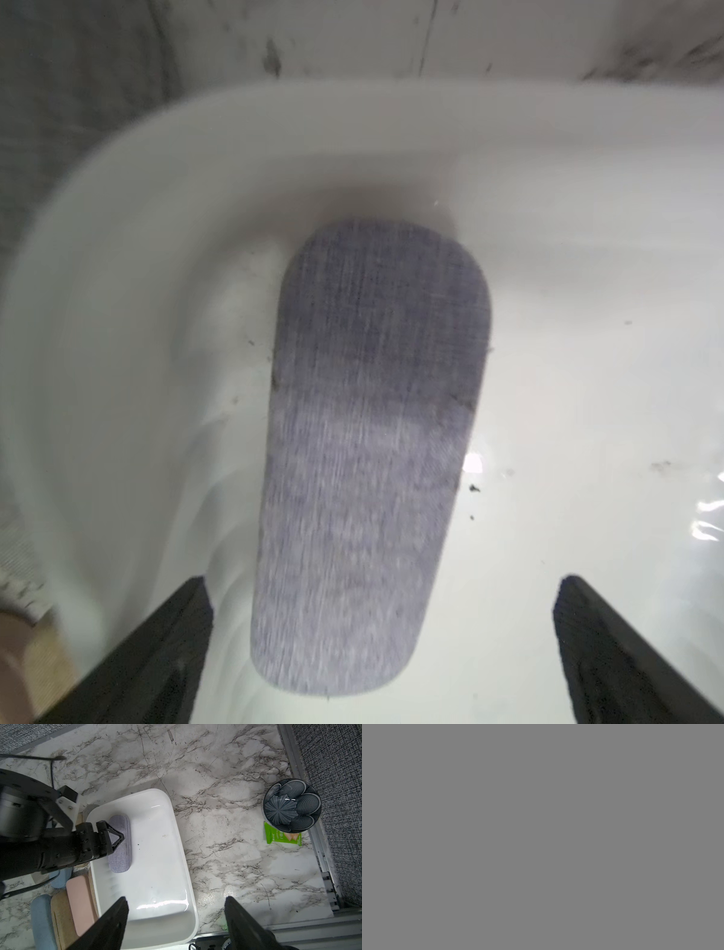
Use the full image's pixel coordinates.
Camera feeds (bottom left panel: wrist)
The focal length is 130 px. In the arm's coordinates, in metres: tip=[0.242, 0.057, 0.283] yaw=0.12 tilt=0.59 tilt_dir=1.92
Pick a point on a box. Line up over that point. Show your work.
Box: at (153, 870)
Spot straight below the gripper: (192, 864)
Error right in the image ≈ -0.116 m
Error up in the image ≈ -0.017 m
Image right, in the arm's axes = (cos(yaw), sin(yaw)) = (cos(0.12), sin(0.12)) = (0.993, 0.120)
Image up, in the arm's axes = (-sin(yaw), cos(yaw)) = (-0.120, 0.993)
Move = error right * image right + error up * image up = -0.116 * (0.993, 0.120) + (-0.017) * (-0.120, 0.993) = (-0.113, -0.031) m
Target = tip + move = (0.242, 0.057) + (-0.113, -0.031) = (0.129, 0.026) m
Length of the move = sqrt((-0.113)^2 + (-0.031)^2) = 0.117 m
Lined up already (within 0.02 m)? 0.117 >= 0.02, so no
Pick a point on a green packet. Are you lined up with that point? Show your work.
Green packet: at (282, 837)
Spot straight below the gripper: (192, 864)
Error right in the image ≈ 0.228 m
Error up in the image ≈ 0.070 m
Image right, in the arm's axes = (cos(yaw), sin(yaw)) = (cos(0.12), sin(0.12)) = (0.993, 0.120)
Image up, in the arm's axes = (-sin(yaw), cos(yaw)) = (-0.120, 0.993)
Move = error right * image right + error up * image up = 0.228 * (0.993, 0.120) + 0.070 * (-0.120, 0.993) = (0.218, 0.097) m
Target = tip + move = (0.242, 0.057) + (0.218, 0.097) = (0.460, 0.154) m
Length of the move = sqrt(0.218^2 + 0.097^2) = 0.239 m
Lined up (within 0.02 m)? 0.239 >= 0.02, so no
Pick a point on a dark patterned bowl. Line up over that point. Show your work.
Dark patterned bowl: at (291, 805)
Spot straight below the gripper: (192, 864)
Error right in the image ≈ 0.252 m
Error up in the image ≈ 0.145 m
Image right, in the arm's axes = (cos(yaw), sin(yaw)) = (cos(0.12), sin(0.12)) = (0.993, 0.120)
Image up, in the arm's axes = (-sin(yaw), cos(yaw)) = (-0.120, 0.993)
Move = error right * image right + error up * image up = 0.252 * (0.993, 0.120) + 0.145 * (-0.120, 0.993) = (0.233, 0.174) m
Target = tip + move = (0.242, 0.057) + (0.233, 0.174) = (0.475, 0.231) m
Length of the move = sqrt(0.233^2 + 0.174^2) = 0.291 m
Lined up already (within 0.02 m)? 0.291 >= 0.02, so no
